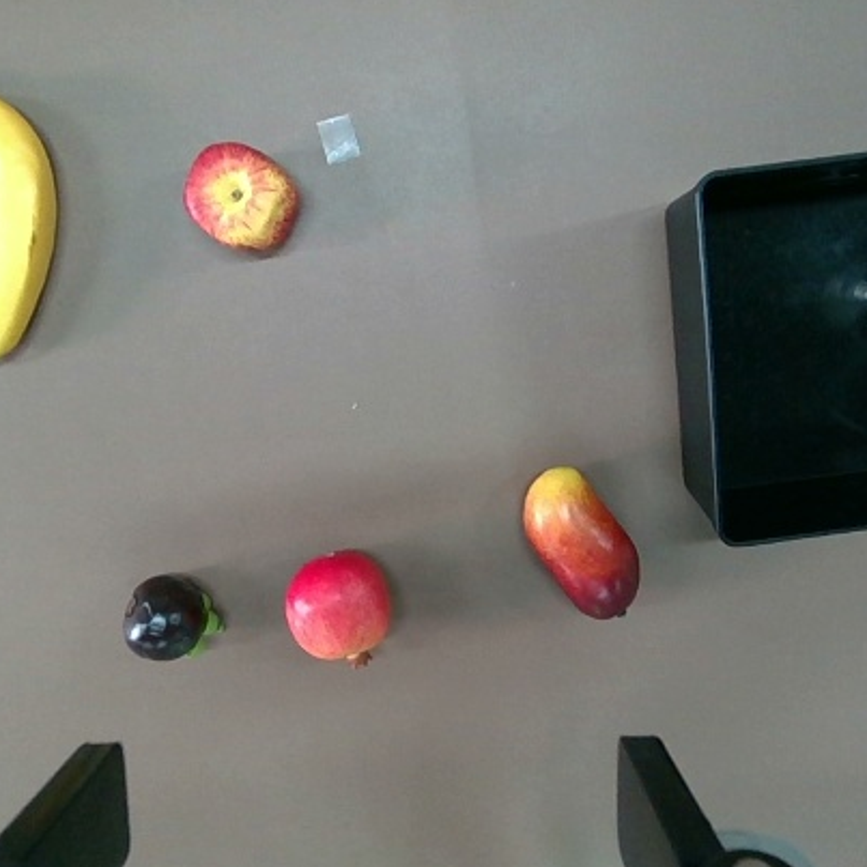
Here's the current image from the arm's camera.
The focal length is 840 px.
- Which vertical edge of the picture, left or right, is furthest from the apple?
= right
- To slide the apple toward the centre of the photo, which side of it should you push on, right or left?
= left
